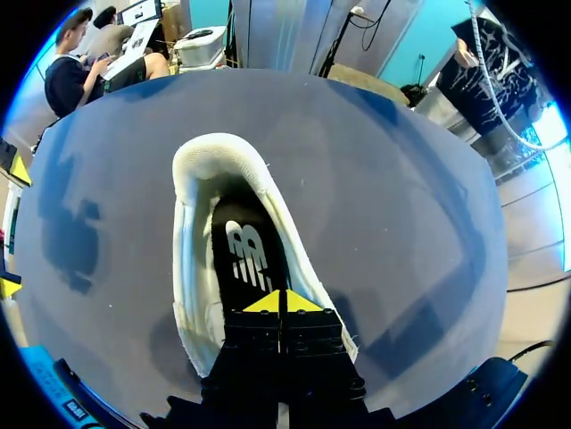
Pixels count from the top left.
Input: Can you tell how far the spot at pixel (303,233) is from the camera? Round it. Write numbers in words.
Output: nineteen centimetres
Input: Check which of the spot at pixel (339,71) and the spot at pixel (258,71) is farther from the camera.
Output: the spot at pixel (339,71)
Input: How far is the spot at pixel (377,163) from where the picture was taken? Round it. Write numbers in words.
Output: twenty-three centimetres
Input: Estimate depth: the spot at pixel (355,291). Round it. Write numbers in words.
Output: eighteen centimetres
